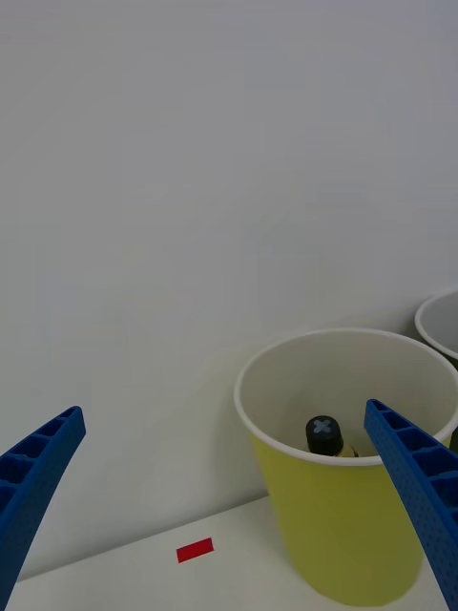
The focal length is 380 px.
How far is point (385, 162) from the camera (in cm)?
40.8
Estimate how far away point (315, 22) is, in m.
0.354
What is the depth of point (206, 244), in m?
0.384
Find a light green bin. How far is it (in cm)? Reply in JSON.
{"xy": [344, 516], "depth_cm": 30.6}
